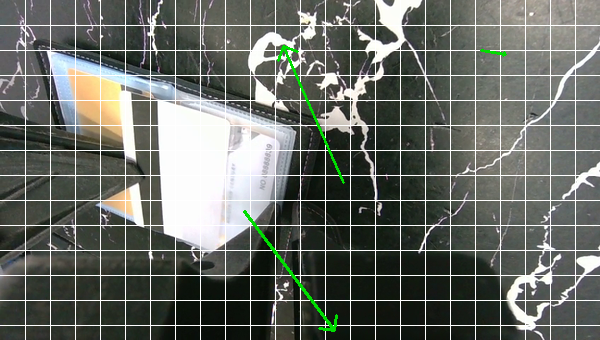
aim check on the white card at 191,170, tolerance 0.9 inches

no

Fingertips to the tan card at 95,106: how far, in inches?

4.4

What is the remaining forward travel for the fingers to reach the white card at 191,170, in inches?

0.7

